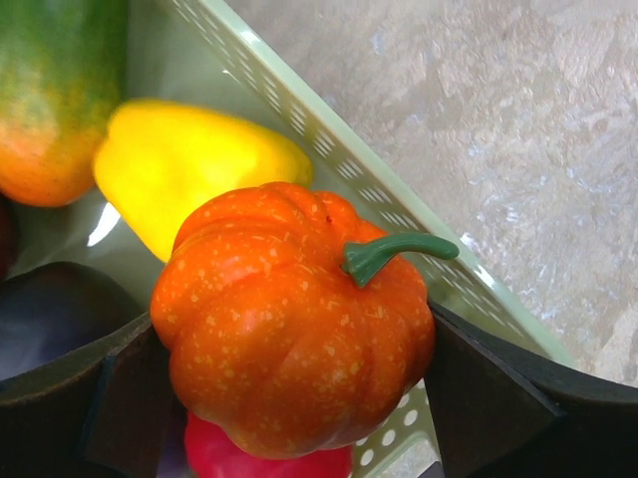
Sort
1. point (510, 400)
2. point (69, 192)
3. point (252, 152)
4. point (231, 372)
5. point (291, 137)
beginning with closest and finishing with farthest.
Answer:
point (510, 400) → point (231, 372) → point (252, 152) → point (69, 192) → point (291, 137)

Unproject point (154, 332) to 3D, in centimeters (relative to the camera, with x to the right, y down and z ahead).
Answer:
(-4.3, 2.4, 11.1)

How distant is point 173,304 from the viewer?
98 millimetres

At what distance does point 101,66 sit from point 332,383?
0.166 meters

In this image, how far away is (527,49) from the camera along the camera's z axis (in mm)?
226

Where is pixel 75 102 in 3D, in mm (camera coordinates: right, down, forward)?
(-101, -57, 175)

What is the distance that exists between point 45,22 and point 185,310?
0.144 meters

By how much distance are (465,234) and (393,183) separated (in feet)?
0.345

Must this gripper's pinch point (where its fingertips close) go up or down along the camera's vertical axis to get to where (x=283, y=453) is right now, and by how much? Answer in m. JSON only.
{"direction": "down", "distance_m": 0.020}

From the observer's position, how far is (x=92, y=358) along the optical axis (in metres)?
0.082

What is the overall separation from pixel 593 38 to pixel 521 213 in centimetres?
9.6

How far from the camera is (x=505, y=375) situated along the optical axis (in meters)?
0.083

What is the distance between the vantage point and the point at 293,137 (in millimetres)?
223

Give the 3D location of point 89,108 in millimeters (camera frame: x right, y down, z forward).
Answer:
(-97, -55, 179)

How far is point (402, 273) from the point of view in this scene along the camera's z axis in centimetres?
12.2

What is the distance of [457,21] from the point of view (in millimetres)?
223

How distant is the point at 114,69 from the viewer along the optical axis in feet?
0.606

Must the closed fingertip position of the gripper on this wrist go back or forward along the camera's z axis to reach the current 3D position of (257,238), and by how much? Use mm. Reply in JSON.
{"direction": "back", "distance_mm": 47}

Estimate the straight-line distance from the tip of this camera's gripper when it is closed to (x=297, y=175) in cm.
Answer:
6.3

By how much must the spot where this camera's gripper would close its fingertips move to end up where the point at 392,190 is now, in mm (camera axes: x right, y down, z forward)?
(32, -45, 1)

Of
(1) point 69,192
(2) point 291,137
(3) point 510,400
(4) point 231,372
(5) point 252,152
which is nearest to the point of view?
(3) point 510,400

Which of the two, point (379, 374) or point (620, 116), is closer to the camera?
point (379, 374)

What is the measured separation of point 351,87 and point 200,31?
0.257 feet

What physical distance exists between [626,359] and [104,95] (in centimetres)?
30.4

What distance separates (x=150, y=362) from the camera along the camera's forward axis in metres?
0.091

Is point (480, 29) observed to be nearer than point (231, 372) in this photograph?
No

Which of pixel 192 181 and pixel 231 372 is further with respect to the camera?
pixel 192 181
